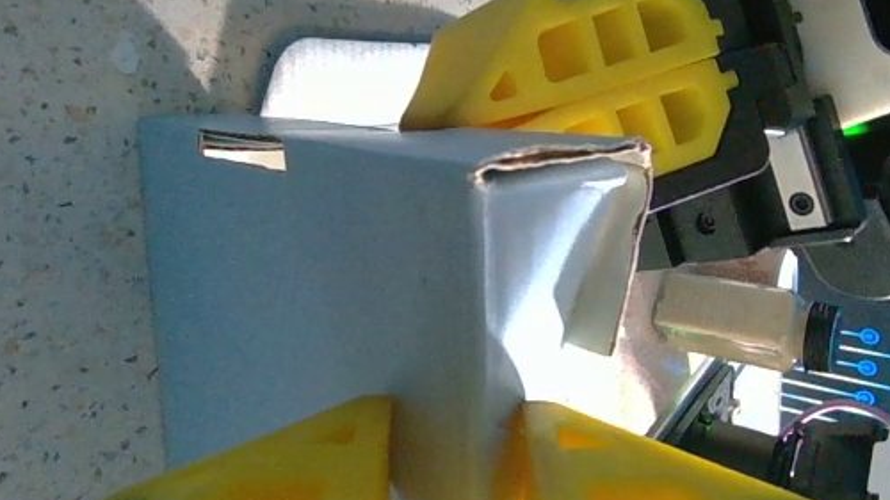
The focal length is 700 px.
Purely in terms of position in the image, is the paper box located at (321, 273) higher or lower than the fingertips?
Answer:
higher
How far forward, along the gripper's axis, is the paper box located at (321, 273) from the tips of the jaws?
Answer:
0.016 meters
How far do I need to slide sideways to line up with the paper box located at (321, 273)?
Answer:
left: 0.019 meters
